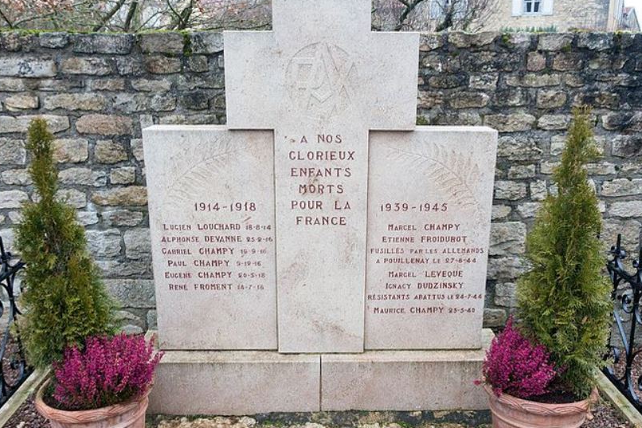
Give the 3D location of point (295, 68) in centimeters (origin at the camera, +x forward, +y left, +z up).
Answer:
(315, 16, 89)

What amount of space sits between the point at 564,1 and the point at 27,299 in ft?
68.7

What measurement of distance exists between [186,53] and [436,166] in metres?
2.40

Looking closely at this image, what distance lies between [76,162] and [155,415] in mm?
2334

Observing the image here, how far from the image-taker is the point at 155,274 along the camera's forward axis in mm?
3497

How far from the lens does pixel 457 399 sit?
355 cm

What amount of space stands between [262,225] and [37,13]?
16.8ft

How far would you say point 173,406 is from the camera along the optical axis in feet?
11.6

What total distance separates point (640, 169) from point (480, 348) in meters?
2.41

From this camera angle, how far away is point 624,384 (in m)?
3.59

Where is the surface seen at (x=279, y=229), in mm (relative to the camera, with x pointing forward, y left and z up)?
(3397, 278, -105)

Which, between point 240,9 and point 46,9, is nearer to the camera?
point 46,9

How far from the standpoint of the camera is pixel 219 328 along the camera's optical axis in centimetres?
357

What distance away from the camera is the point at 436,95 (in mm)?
4502

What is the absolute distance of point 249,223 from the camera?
11.2 ft

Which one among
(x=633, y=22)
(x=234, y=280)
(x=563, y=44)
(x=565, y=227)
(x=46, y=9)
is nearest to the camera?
(x=565, y=227)

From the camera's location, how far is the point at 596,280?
2862 mm

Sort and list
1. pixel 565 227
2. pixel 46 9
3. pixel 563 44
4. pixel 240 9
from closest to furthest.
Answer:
1. pixel 565 227
2. pixel 563 44
3. pixel 46 9
4. pixel 240 9

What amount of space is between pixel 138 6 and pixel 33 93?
11.0 feet

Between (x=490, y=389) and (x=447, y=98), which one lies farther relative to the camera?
(x=447, y=98)

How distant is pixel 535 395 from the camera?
2912 mm

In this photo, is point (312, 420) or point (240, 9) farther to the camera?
point (240, 9)

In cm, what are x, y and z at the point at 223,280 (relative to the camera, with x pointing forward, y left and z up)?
(350, 67, -46)
